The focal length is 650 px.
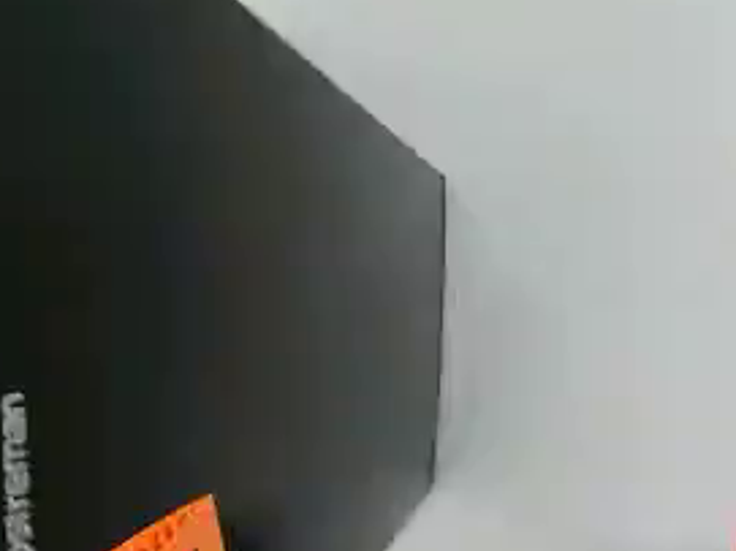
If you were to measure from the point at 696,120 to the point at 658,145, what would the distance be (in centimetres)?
5.7

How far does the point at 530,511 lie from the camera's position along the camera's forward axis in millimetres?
874

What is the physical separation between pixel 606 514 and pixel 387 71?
701mm

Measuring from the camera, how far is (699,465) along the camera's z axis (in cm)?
80.4

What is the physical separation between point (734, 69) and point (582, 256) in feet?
1.01

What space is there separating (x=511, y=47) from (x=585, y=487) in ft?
2.02

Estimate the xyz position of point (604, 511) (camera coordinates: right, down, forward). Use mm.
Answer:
(330, 330, 841)

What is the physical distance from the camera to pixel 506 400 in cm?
89.4

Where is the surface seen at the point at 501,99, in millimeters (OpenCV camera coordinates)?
(186, -240, 924)

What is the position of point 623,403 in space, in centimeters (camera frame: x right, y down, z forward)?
(35.1, 17.3, 84.2)

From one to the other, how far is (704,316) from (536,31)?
1.468 feet

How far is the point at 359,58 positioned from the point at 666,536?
80.5 cm

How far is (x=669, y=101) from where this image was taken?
85.3 cm

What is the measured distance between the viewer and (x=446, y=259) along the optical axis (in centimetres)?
93.9

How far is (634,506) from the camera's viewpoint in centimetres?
82.8

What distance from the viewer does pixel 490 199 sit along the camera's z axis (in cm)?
91.8

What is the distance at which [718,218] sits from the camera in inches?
32.51

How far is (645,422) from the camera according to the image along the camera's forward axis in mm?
831
